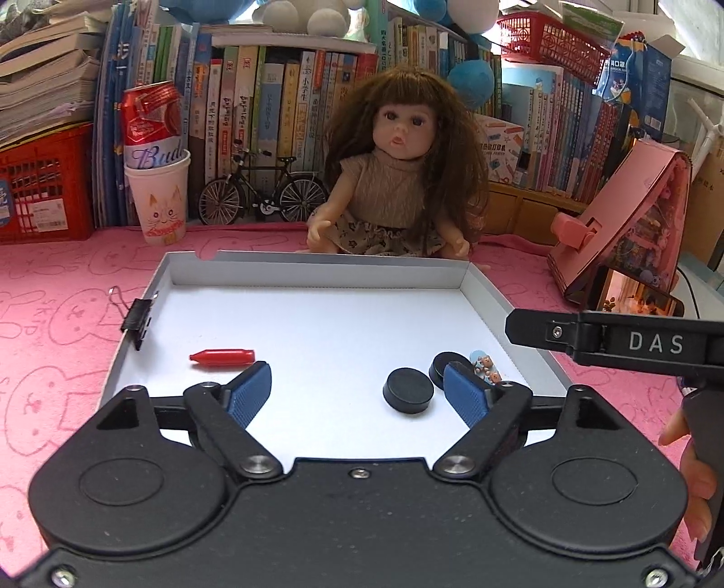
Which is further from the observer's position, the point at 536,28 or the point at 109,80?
the point at 536,28

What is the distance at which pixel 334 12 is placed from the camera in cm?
32.8

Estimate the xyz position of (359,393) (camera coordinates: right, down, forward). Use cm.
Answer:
(0.0, 7.3, 21.9)

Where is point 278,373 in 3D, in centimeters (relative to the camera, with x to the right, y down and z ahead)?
(-5.5, 6.0, 22.0)

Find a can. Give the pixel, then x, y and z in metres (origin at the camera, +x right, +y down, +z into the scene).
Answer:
(152, 120), at (-0.202, -0.161, 0.256)

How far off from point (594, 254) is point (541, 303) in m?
0.094

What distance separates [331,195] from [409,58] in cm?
25.2

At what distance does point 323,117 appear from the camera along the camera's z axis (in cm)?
39.7

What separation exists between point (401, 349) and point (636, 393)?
0.864ft

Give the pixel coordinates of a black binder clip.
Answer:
(138,317)

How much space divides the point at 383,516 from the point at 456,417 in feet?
0.608

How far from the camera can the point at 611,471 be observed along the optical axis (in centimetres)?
4.6

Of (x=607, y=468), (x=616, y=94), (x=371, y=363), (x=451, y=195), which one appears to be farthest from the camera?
(x=616, y=94)

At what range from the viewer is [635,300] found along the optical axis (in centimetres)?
31.7

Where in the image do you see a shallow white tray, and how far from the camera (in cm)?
(317, 274), 30.8 cm

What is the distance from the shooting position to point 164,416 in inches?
3.28

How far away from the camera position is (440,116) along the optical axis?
1.018 ft

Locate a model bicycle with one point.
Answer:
(263, 190)

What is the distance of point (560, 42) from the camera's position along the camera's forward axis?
39.1cm

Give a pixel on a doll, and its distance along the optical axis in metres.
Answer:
[398, 181], 0.356 metres

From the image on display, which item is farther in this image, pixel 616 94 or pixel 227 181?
pixel 616 94

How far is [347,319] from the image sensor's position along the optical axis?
28.3cm

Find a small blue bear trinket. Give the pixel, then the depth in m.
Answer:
(485,367), 0.240 m
